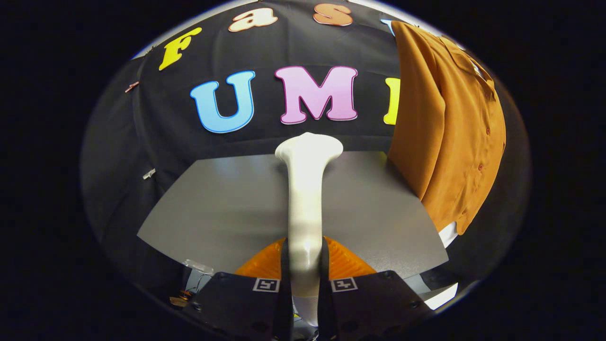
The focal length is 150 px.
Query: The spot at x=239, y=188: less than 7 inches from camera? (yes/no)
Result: No.
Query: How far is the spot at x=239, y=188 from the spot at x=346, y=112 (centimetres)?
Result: About 62.8 centimetres.
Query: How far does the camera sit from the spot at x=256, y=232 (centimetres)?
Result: About 18.5 centimetres.
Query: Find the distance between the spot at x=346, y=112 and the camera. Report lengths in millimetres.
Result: About 658 millimetres.
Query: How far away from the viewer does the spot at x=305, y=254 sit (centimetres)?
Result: About 10.8 centimetres.
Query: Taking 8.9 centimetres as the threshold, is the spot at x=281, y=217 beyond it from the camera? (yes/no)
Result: Yes.
